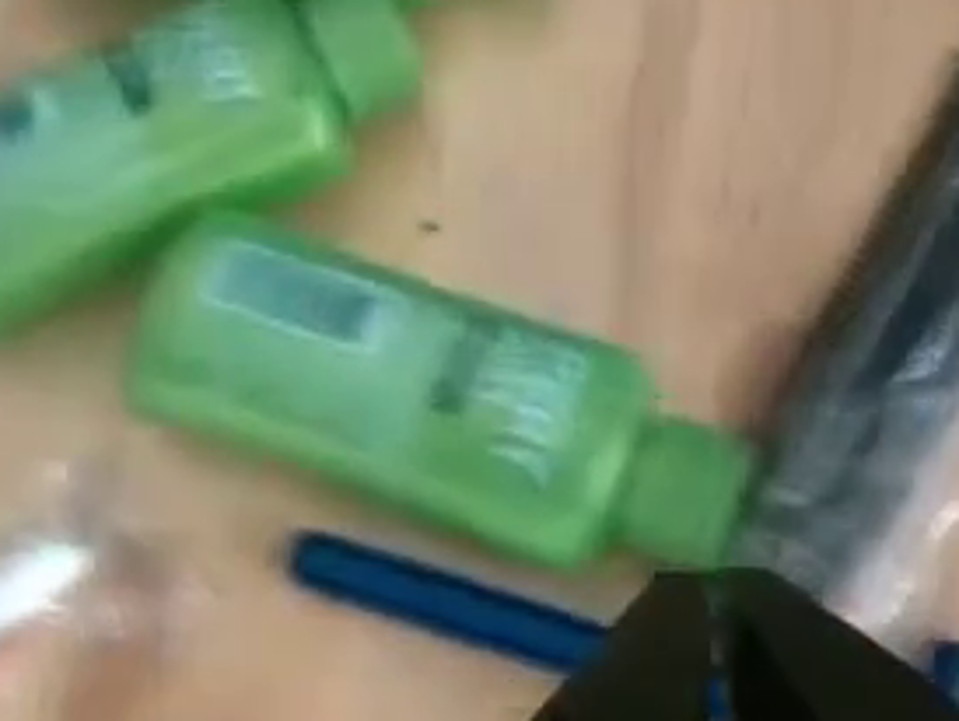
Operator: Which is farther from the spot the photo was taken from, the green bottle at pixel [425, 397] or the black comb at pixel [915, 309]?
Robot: That's the black comb.
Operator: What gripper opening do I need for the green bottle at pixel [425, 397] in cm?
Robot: Close to 3.4 cm.
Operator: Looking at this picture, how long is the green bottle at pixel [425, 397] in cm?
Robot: Probably 10.0 cm.
